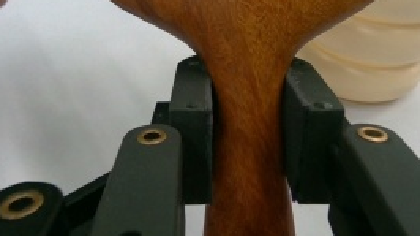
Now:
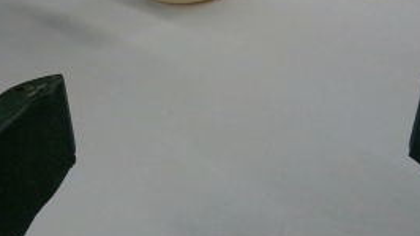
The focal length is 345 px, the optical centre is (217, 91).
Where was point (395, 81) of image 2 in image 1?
out of view
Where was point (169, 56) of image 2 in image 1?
hidden
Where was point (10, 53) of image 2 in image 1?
[115, 139]
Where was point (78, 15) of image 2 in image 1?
hidden
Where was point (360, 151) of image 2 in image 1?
out of view
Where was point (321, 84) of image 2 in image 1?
out of view
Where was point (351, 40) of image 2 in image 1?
out of view
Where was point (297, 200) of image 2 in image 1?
out of view
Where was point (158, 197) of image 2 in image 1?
out of view
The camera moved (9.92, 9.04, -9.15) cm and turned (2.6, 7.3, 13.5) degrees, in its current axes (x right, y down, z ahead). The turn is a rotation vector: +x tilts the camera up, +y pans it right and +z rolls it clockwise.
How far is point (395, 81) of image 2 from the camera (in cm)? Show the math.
Match in image 1: out of view, so can't triangulate
Depth ≈ 23.2 cm
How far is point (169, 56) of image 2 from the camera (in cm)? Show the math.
Match in image 1: hidden, so can't triangulate
Depth ≈ 27.7 cm
